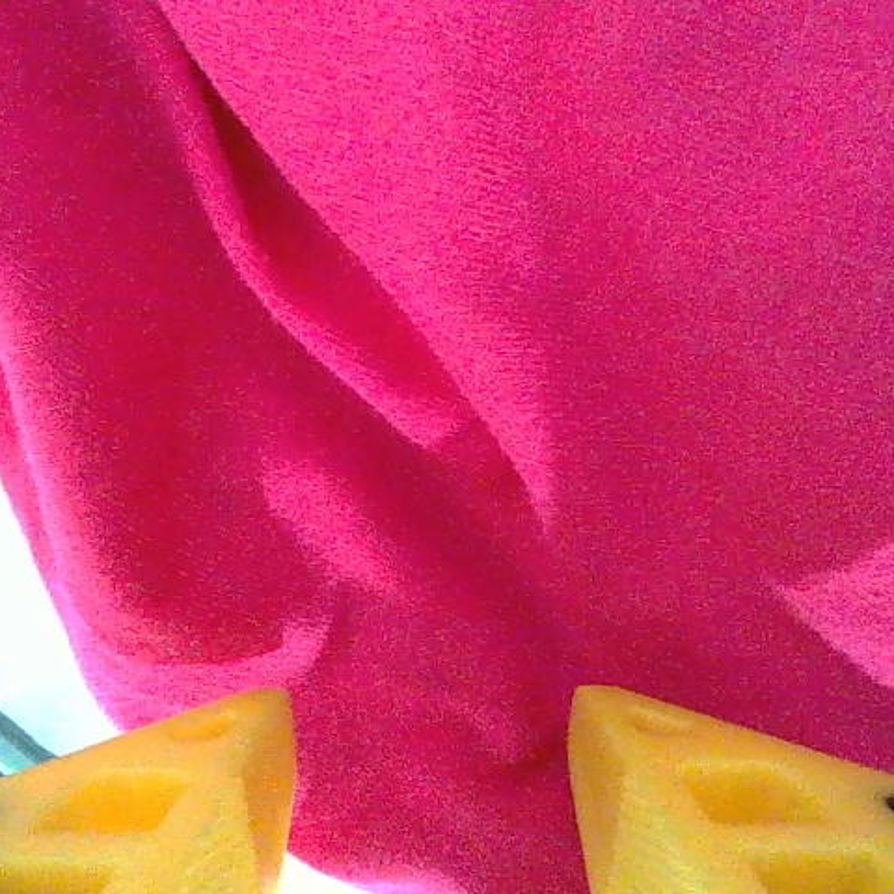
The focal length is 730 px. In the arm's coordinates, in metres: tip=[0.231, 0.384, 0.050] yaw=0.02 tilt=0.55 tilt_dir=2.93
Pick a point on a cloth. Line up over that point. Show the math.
Cloth: pixel (317, 243)
Going straight down, the gripper lands at: (487, 658)
Gap right in the picture ≈ -0.029 m
Gap up in the picture ≈ 0.058 m
Picture right, in the arm's axes = (cos(yaw), sin(yaw)) = (cos(0.02), sin(0.02)) = (1.000, 0.020)
Picture up, in the arm's axes = (-sin(yaw), cos(yaw)) = (-0.020, 1.000)
Move = gap right · picture right + gap up · picture up = -0.029 · (1.000, 0.020) + 0.058 · (-0.020, 1.000) = (-0.030, 0.057) m
Goal = tip + move = (0.231, 0.384) + (-0.030, 0.057) = (0.201, 0.441) m
Length of the move = √((-0.030)² + 0.057²) = 0.064 m
Lined up to begin with (within 0.02 m)? 0.064 ≥ 0.02, so no
